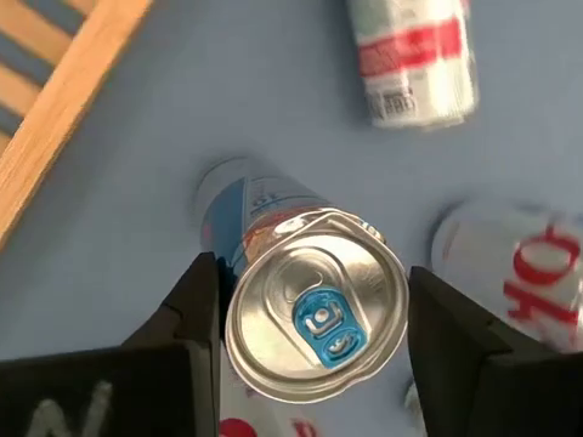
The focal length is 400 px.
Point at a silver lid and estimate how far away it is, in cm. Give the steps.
Location: (317, 313)
Opposite edges: (248, 384), (385, 246)
Size in the image = sqrt((385 - 248)^2 + (384 - 246)^2) = 194 px
Real size: about 4.9 cm
Distance from the camera = focal length * real size / size in the image = 400 * 4.9 / 194 = 10.1 cm
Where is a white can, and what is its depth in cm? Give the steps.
Location: (417, 64)
Opposite edges: (359, 67), (472, 54)
Size in the image = sqrt((472 - 359)^2 + (67 - 54)^2) = 114 px
Real size: about 5.3 cm
Distance from the camera = focal length * real size / size in the image = 400 * 5.3 / 114 = 18.6 cm
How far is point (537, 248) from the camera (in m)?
0.203
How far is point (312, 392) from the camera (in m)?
0.105
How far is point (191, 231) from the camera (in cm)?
21.4
